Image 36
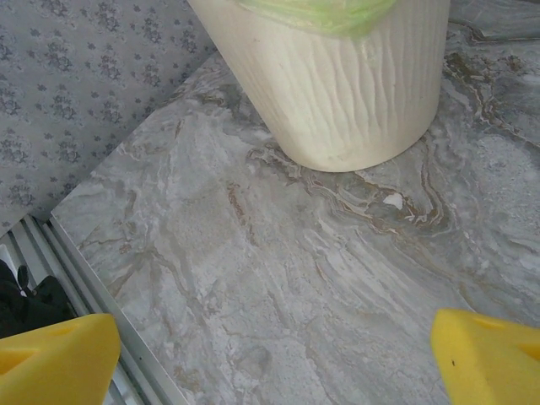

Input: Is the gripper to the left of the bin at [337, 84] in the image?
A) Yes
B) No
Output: A
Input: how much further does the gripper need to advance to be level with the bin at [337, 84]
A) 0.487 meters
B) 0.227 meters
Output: B
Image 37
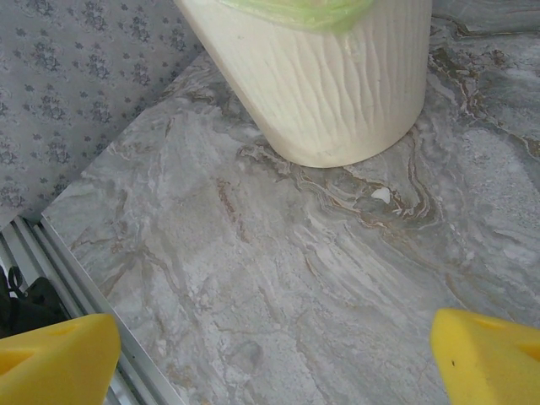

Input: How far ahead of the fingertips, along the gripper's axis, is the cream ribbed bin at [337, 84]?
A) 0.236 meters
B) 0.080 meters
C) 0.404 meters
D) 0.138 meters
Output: A
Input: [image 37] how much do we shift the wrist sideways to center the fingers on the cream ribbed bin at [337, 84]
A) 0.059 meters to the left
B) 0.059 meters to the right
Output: B
